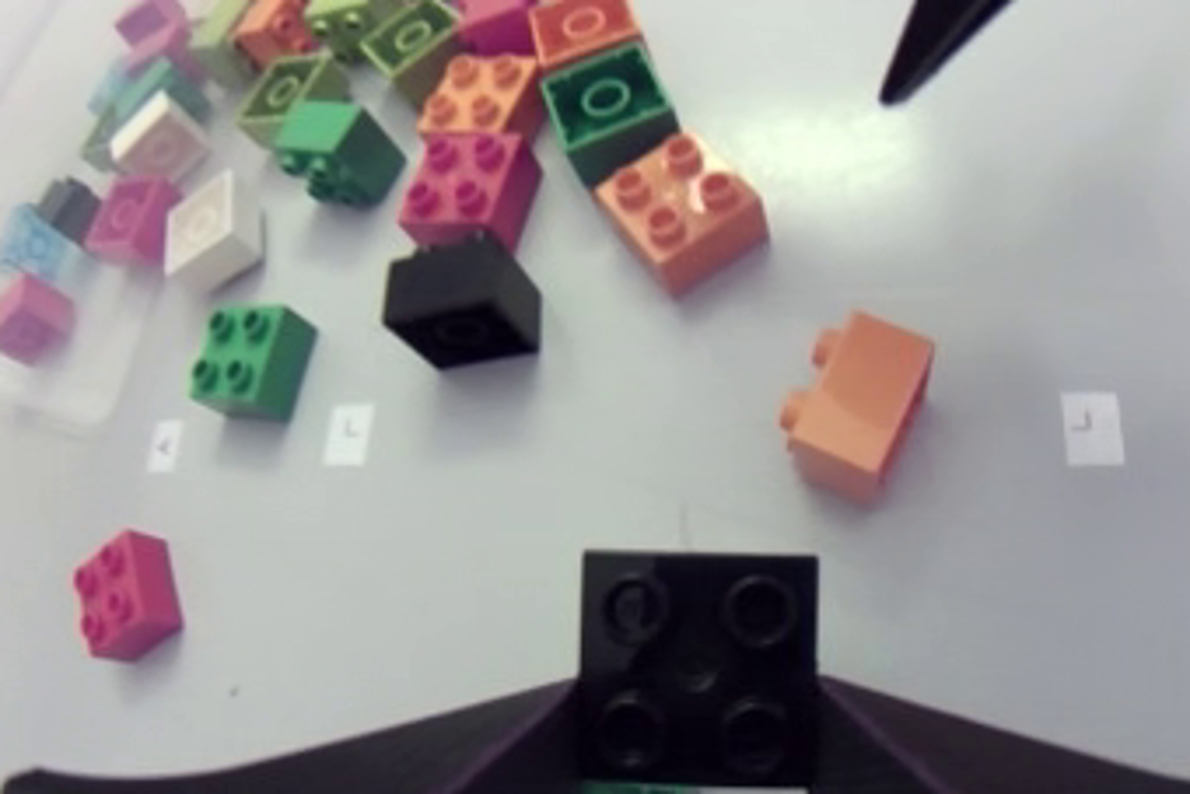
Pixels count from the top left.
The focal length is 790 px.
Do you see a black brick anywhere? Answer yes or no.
yes
